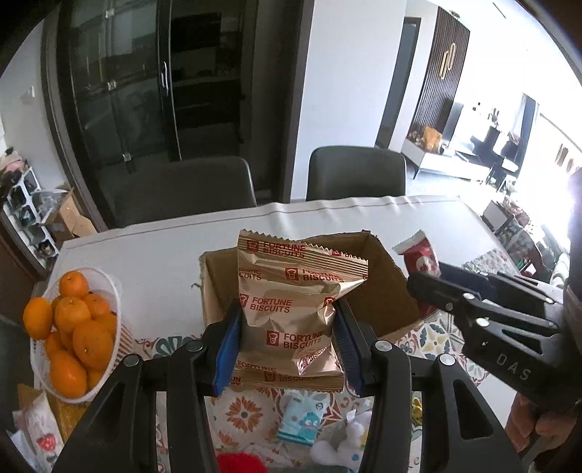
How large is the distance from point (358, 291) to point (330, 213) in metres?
0.259

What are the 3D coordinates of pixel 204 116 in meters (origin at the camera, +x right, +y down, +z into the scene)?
(-1.132, -1.761, 2.479)

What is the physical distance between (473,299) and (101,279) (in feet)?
1.615

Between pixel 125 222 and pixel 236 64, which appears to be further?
pixel 236 64

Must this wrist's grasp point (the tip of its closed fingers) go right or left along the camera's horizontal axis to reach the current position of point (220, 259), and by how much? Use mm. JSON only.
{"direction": "left", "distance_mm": 81}

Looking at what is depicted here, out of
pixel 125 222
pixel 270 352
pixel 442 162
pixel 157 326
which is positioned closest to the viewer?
pixel 270 352

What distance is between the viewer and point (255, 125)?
1341mm

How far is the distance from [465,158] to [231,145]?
10.616 ft

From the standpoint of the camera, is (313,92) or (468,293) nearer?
(468,293)

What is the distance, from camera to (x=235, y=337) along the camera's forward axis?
9.1cm

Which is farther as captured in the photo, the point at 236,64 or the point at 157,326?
the point at 236,64

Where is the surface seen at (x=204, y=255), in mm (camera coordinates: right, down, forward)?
(-98, 10, 247)

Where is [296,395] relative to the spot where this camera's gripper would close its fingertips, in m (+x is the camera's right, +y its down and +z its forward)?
(0.012, 0.185, 0.149)

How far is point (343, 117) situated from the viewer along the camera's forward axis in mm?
1210

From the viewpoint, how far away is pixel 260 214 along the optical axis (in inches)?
20.76

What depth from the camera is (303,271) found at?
103mm

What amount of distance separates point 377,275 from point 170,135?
4.417 ft

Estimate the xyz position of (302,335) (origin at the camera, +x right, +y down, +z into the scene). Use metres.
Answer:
(0.007, 0.040, 0.096)

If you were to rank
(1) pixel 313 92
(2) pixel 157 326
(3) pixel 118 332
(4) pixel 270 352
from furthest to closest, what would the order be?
(1) pixel 313 92 → (2) pixel 157 326 → (3) pixel 118 332 → (4) pixel 270 352

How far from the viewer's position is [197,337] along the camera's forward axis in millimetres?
325

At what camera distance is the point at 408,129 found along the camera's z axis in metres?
2.190

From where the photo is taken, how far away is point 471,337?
7.3cm

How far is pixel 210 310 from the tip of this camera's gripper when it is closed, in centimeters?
13.1

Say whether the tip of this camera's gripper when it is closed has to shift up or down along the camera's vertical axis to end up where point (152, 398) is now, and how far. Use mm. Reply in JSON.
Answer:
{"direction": "down", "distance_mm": 21}

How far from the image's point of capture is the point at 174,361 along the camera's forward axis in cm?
6.4

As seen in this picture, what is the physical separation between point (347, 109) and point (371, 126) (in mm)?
245

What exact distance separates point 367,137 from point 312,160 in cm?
106.6
